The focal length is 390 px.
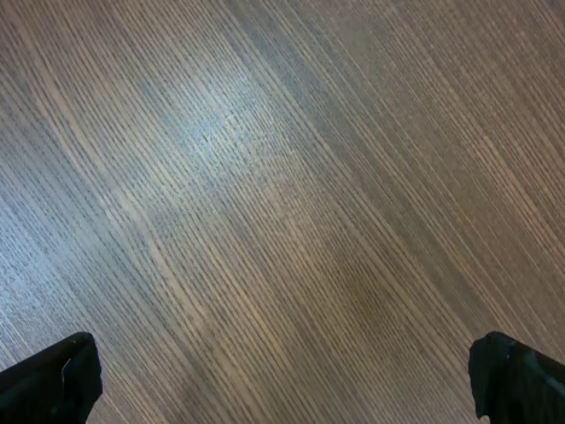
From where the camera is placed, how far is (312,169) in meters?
0.206

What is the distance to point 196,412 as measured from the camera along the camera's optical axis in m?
0.202

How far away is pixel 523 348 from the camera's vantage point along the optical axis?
0.080 m

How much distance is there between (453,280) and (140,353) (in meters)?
0.168

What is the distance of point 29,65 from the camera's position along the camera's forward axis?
204mm

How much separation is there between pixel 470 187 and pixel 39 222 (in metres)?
0.226

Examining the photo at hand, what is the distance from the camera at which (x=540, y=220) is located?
208 millimetres

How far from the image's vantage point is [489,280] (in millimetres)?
207

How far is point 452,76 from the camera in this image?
0.208m

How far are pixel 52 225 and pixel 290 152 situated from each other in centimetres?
12.8

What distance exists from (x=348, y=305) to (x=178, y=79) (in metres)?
0.148

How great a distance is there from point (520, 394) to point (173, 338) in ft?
0.544

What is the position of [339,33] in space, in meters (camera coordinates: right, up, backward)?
(0.030, 0.095, -0.207)

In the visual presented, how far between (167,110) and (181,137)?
0.016 metres

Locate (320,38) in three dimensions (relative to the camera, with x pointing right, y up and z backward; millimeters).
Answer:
(20, 92, -207)

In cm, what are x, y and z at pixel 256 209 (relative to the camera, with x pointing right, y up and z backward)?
(-1.3, 0.1, -20.5)

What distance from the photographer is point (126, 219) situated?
0.667 ft

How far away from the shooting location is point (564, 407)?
0.214 feet
